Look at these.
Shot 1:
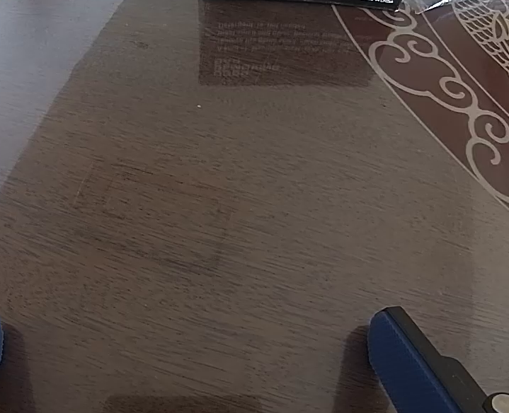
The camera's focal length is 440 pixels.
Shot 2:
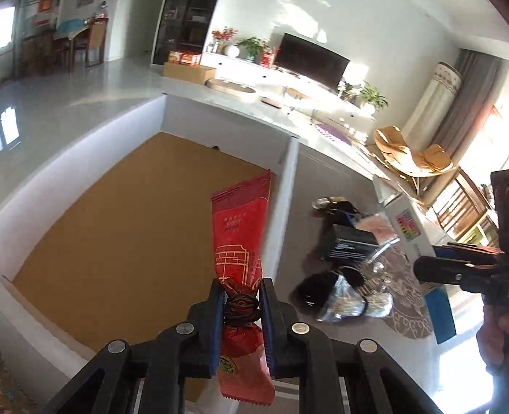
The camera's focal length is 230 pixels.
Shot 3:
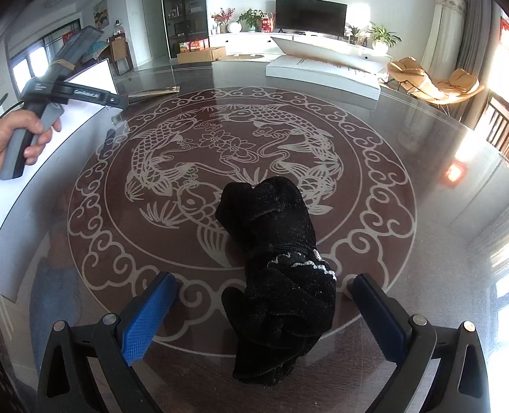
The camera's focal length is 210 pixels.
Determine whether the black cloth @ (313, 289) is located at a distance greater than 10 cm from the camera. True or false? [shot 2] true
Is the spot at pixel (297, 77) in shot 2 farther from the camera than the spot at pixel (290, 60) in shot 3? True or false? true
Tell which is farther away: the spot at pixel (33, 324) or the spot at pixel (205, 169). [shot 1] the spot at pixel (205, 169)
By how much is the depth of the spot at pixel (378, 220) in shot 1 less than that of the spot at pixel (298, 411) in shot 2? 4.9 cm
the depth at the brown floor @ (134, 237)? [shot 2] 27.9 cm
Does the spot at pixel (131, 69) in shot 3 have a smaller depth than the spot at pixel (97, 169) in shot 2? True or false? false
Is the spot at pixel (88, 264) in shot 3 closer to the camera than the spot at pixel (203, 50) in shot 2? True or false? true
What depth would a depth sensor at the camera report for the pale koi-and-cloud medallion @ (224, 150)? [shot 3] 18.4 cm
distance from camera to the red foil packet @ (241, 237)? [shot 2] 12.3 cm
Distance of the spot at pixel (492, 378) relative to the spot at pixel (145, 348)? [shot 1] 10.5 cm
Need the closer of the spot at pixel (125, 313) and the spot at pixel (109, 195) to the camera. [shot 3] the spot at pixel (125, 313)
